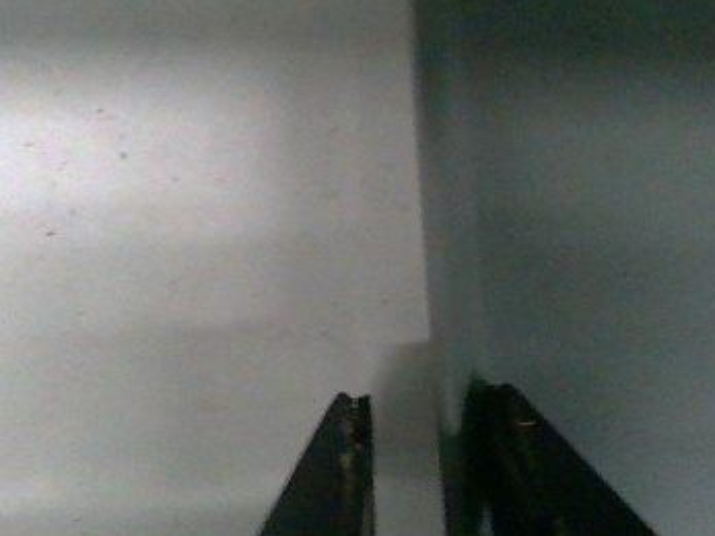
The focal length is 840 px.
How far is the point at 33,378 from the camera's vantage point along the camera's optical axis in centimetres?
10.5

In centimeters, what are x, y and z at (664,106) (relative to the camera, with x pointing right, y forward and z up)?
(4.1, 11.2, 2.2)

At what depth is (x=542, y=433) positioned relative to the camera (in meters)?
0.085

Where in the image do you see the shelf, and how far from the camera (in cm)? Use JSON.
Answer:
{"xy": [23, 186], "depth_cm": 10.8}

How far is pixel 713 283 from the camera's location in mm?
109

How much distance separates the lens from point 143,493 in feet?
0.343

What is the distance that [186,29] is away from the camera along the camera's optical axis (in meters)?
0.112

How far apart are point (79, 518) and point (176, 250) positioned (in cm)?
3.5

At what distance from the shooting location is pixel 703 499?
0.350 ft

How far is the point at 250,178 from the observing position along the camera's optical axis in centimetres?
11.1

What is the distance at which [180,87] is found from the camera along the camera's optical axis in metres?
0.112

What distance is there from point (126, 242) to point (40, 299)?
1.3 centimetres

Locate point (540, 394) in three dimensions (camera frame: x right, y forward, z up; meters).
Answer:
(0.021, 0.095, -0.014)

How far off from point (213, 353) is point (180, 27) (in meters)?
0.044

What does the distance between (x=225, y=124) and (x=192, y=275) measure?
0.069ft
